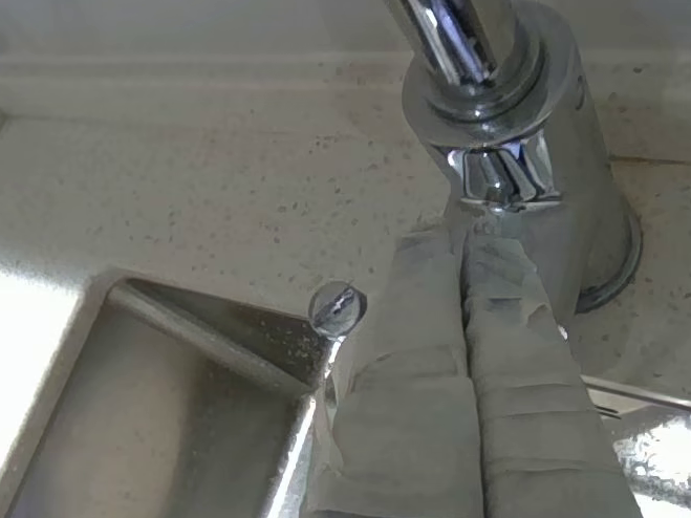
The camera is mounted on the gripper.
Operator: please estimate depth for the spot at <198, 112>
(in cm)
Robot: 34.5 centimeters
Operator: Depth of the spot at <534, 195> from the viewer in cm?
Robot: 17.6 centimeters
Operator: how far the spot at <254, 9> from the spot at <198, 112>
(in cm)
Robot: 8.6 centimeters
